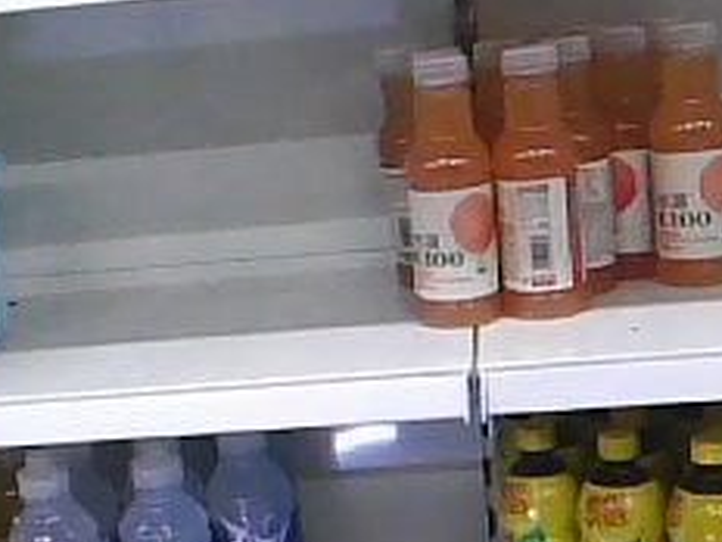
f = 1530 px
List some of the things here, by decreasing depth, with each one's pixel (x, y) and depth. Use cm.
orange juice bottle: [623, 60]; 117.3 cm
orange juice bottle: [592, 135]; 114.2 cm
orange juice bottle: [452, 219]; 110.2 cm
orange juice bottle: [533, 157]; 109.3 cm

